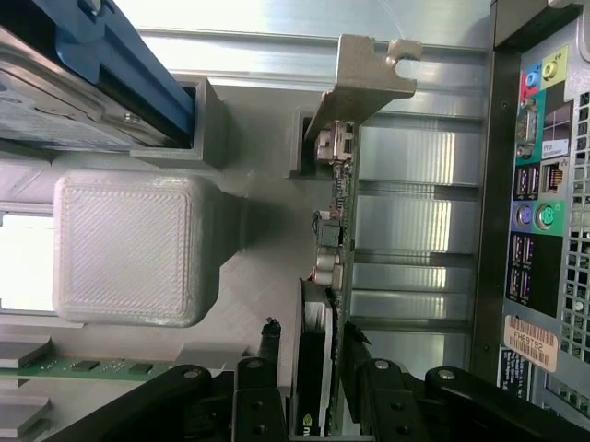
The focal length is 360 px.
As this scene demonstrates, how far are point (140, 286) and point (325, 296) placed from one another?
0.281ft

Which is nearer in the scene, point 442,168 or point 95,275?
point 95,275

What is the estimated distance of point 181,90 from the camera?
0.15 m

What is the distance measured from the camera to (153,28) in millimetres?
205

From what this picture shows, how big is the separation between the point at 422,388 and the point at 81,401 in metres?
0.20

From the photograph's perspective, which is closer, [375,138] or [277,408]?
[277,408]

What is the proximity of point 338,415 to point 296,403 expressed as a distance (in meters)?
0.02

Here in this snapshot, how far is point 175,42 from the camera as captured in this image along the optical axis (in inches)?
8.11

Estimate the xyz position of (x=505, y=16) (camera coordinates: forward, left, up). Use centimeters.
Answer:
(18.5, -10.9, 10.8)

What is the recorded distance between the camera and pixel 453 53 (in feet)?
0.68

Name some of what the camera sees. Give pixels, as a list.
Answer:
- gpu [335,198]

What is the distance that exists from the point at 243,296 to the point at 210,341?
3.2 centimetres

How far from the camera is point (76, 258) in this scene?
0.207ft

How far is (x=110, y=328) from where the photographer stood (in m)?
0.20

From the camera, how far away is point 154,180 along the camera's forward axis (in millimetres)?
63

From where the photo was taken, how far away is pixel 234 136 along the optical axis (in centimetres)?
20.2

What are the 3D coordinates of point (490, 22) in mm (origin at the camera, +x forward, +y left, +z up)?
(200, -110, 113)

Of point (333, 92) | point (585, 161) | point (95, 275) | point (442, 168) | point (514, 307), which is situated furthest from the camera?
point (442, 168)
